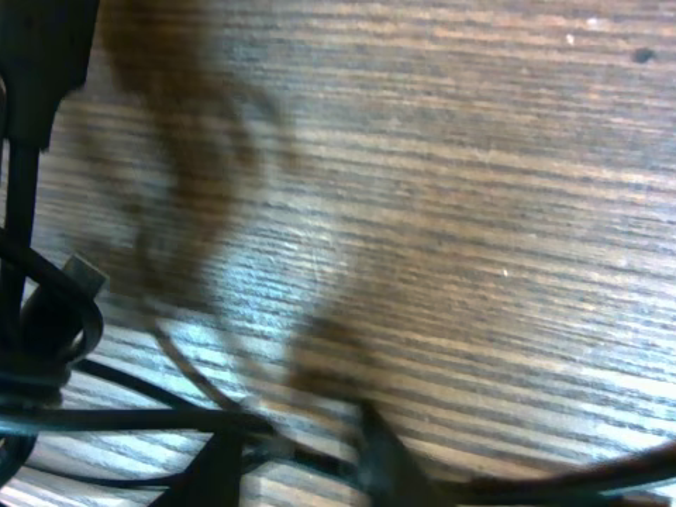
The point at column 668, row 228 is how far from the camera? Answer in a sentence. The point at column 668, row 228 lies at roughly 7.5 centimetres from the camera.
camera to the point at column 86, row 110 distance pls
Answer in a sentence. The depth of the point at column 86, row 110 is 9.3 centimetres.
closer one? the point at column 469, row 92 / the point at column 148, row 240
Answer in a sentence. Between the point at column 148, row 240 and the point at column 469, row 92, the nearer to the camera turns out to be the point at column 469, row 92.
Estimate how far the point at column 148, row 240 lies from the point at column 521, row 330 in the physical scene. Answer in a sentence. From the point at column 521, row 330 to the point at column 148, row 240 it is 7.9 centimetres.
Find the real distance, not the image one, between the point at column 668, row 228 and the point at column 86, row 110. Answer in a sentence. distance from the point at column 668, row 228 to the point at column 86, row 110 is roughly 11.0 centimetres
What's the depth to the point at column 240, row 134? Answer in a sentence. The distance between the lens and the point at column 240, row 134 is 8.7 centimetres.
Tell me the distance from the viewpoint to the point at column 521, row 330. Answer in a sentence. By my estimate, the point at column 521, row 330 is 8.6 centimetres from the camera.
